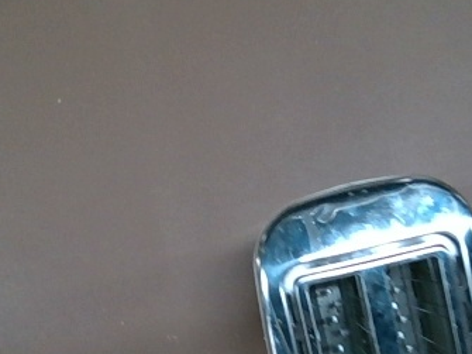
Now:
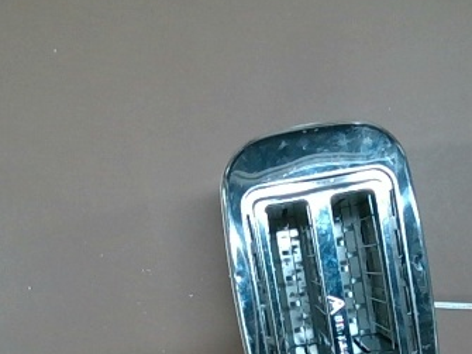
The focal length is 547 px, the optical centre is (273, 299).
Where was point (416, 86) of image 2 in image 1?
[465, 113]
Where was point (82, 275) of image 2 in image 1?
[102, 346]
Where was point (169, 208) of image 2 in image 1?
[194, 266]
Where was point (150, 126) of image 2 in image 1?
[167, 177]
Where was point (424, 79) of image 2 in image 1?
out of view
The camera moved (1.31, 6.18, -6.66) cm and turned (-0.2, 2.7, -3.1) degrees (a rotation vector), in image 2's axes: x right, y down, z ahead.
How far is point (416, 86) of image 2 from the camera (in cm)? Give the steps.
Match in image 1: (465, 113)
Lens distortion: small
Without the rotation = (465, 113) rotated by (0.2, -2.7, 3.1) degrees = (446, 124)
Disparity in y = 124 - 86 = 38 px
Pixels from centre = 124 - 299 = -175 px
Depth = (focal length * move down - pixels from centre * move ahead) / disparity = (547 * 6.18 - (-175) * (-6.66)) / 38 = (3380.46 - 1165.5) / 38 = 2214.96 / 38 = 58.3 cm
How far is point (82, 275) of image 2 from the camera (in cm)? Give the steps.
Match in image 1: (102, 346)
Lens distortion: small
Without the rotation = (102, 346) rotated by (0.2, -2.7, 3.1) degrees = (71, 335)
Disparity in y = 335 - 275 = 60 px
Pixels from centre = 335 - 299 = 36 px
Depth = (focal length * move down - pixels from centre * move ahead) / disparity = (547 * 6.18 - 36 * (-6.66)) / 60 = (3380.46 - (-239.76)) / 60 = 3620.22 / 60 = 60.3 cm
